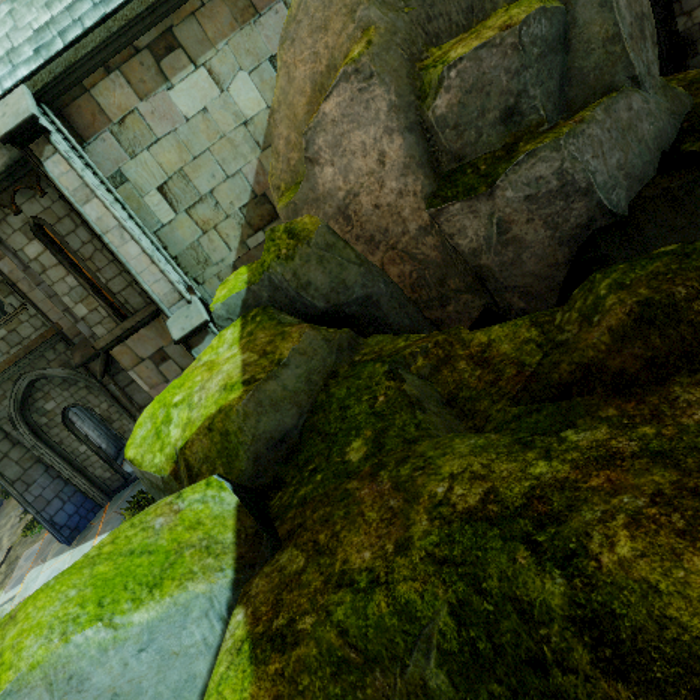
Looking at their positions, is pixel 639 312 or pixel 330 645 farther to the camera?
pixel 639 312

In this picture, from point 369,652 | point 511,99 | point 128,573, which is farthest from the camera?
point 511,99

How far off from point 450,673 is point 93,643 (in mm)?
2139

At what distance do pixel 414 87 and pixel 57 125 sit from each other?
6292 mm

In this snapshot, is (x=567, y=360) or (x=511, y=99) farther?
(x=511, y=99)

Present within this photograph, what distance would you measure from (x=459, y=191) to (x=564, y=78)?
2.02 meters

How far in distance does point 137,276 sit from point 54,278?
191 cm

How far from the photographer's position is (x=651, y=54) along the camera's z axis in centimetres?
699

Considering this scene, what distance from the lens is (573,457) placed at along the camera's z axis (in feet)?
7.78

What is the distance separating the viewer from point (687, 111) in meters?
7.13

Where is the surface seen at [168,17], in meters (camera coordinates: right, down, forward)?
(-3.19, -5.81, 8.52)

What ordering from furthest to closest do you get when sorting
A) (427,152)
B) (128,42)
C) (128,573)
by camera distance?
1. (128,42)
2. (427,152)
3. (128,573)

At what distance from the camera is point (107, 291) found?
987cm

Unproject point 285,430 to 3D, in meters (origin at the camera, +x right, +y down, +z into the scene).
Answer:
(-0.63, 0.79, 4.57)

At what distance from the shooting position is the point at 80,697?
2666mm

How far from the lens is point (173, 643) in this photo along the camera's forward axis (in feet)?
9.34

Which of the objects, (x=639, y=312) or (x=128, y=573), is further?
(x=639, y=312)

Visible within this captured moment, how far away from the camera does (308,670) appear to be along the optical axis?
2106 millimetres

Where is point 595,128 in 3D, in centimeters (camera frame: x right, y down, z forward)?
(302, -272, 613)

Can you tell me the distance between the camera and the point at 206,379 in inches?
207

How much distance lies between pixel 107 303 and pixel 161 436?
19.9 feet

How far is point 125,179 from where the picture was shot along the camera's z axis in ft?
30.2

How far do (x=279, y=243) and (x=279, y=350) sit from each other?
195 centimetres
